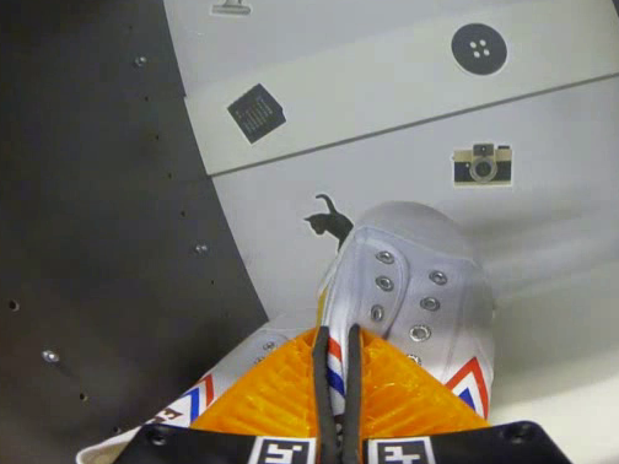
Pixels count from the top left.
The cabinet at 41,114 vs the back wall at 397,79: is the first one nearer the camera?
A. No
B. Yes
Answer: B
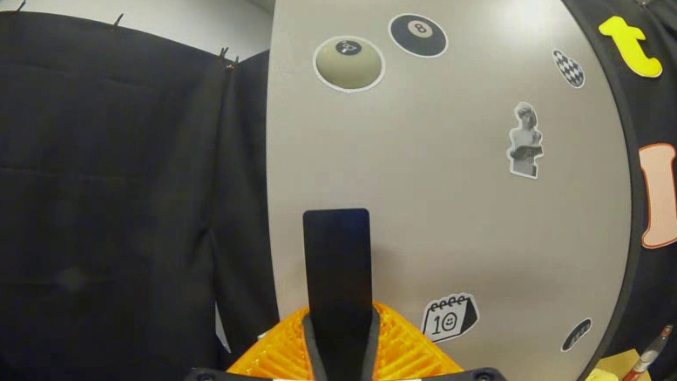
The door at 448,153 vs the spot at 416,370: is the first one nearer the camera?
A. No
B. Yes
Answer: A
